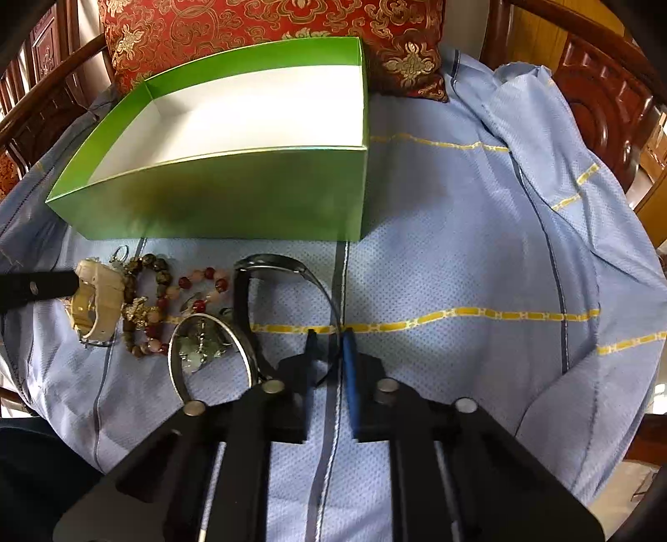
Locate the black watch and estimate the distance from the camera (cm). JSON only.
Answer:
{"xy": [267, 267], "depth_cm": 13.3}

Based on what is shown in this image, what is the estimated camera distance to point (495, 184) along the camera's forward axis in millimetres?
167

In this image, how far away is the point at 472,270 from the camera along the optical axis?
0.138m

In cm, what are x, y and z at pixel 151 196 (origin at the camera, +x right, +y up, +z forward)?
(-10.6, 4.5, 12.2)

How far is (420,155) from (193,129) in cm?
24.1

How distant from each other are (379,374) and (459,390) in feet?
0.182

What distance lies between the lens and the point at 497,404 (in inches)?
4.04

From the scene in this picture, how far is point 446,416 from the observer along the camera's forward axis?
6.7 centimetres

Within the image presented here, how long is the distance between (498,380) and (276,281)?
0.140 metres

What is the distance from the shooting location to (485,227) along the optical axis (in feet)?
0.496

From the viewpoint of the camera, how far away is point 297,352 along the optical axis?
13.1 cm

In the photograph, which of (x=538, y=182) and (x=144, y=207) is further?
(x=538, y=182)

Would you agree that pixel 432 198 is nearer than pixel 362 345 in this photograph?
No

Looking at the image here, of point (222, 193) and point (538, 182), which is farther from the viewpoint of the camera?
point (538, 182)

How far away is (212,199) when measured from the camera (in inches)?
4.93

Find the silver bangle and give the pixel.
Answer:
(209, 350)

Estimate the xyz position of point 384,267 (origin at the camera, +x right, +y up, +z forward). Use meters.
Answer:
(0.032, 0.003, 0.146)

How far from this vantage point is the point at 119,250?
0.554ft
